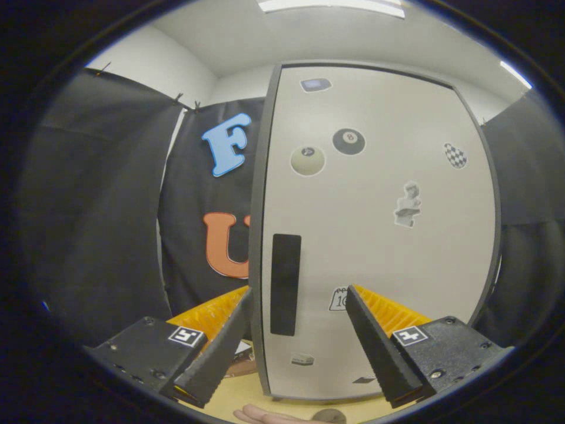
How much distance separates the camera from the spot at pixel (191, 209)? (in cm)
Roughly 102.7 cm.
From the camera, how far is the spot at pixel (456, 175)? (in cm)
About 18.6 cm from the camera.
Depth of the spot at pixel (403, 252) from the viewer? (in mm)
Around 200 mm.
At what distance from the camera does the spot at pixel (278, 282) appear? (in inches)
Approximately 8.8 in.
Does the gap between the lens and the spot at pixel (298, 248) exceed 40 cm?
no
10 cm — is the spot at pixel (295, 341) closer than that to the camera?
no
